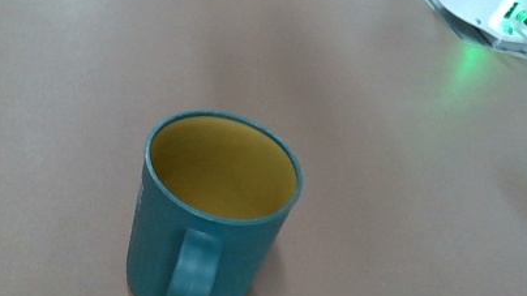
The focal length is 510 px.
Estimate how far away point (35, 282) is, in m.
0.281
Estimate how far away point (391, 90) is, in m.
0.579
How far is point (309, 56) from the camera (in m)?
0.587
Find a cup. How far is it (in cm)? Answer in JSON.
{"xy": [221, 179], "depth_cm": 30.1}
